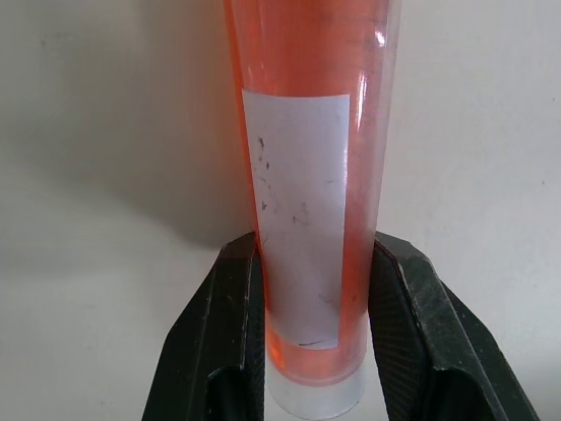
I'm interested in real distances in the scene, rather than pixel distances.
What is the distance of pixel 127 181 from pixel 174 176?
1.1cm

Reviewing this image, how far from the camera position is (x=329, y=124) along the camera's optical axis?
0.226ft

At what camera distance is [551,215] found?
130 mm

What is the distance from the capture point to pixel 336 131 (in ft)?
0.228

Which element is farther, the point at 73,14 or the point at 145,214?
the point at 145,214

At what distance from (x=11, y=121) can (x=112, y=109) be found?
0.065 feet

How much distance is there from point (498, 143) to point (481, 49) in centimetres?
2.8

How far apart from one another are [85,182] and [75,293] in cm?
3.4

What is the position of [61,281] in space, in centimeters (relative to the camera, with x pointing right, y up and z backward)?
(-5.6, -1.8, -10.1)

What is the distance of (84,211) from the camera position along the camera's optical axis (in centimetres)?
9.2

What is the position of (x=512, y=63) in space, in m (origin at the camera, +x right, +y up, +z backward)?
(0.057, 0.036, -0.097)

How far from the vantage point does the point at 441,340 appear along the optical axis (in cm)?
6.3

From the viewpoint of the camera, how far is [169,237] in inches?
3.87

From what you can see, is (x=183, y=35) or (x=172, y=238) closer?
(x=183, y=35)

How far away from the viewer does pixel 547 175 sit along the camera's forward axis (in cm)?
12.0

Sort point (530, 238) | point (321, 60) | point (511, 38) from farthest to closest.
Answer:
point (530, 238) > point (511, 38) > point (321, 60)

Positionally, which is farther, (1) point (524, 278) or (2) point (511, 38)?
(1) point (524, 278)

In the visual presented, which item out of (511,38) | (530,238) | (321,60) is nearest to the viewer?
(321,60)

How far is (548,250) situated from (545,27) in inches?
3.14

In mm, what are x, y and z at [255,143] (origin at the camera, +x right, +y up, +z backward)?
(-5, 13, -76)

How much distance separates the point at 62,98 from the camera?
78 mm

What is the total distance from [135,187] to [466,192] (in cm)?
9.0

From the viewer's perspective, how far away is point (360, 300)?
0.094 m
